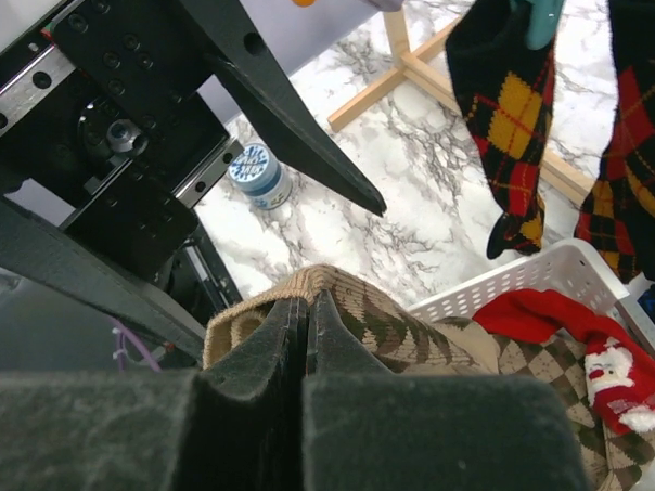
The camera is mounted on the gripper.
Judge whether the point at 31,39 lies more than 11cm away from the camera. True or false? True.
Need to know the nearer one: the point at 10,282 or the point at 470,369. The point at 470,369.
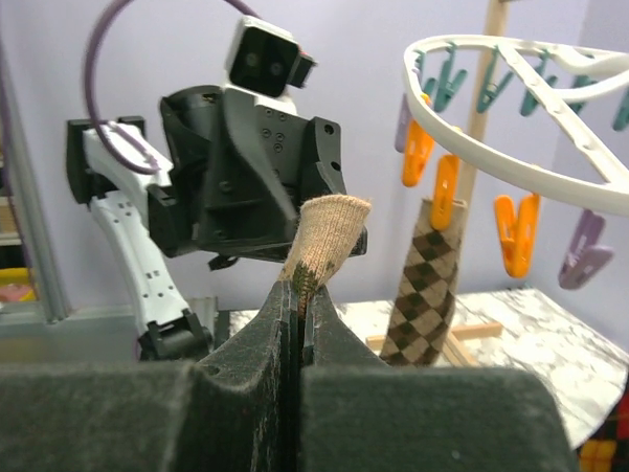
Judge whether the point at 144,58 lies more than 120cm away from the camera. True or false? False.
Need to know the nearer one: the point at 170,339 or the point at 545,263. The point at 170,339.
